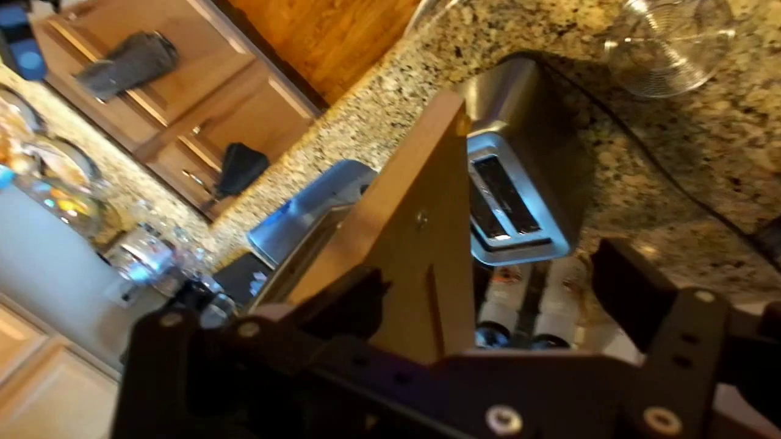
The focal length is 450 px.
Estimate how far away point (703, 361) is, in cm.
8.6
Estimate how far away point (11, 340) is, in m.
2.27
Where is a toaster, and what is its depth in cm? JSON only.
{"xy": [529, 165], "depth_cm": 61.9}
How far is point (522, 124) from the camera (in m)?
0.63
